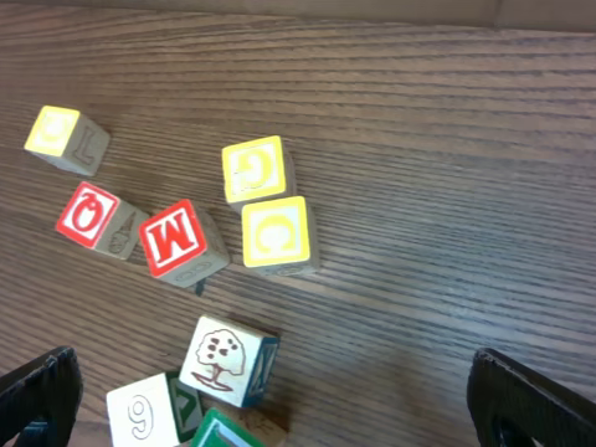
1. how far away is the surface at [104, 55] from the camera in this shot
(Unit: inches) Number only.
10.8
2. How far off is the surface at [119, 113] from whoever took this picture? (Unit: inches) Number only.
10.1
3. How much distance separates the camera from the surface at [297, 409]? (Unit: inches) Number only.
7.3
